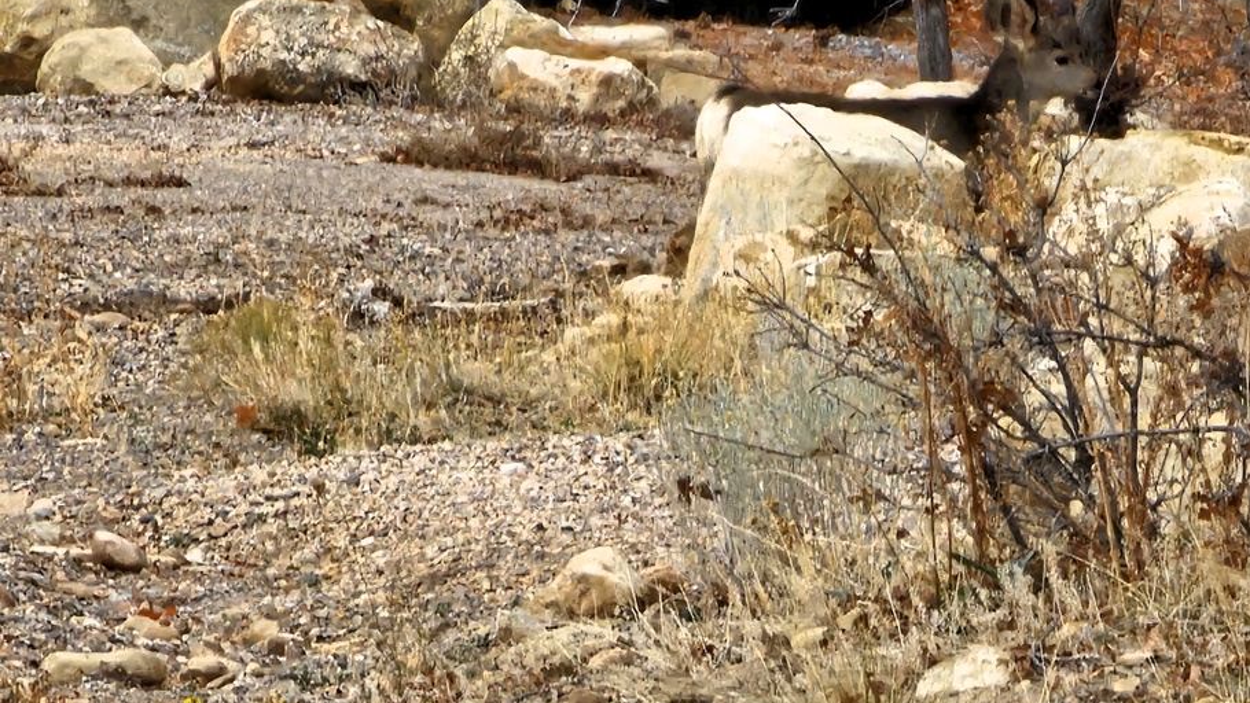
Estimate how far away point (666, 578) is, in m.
20.959
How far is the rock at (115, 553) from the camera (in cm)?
2010.0
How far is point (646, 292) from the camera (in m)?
27.350
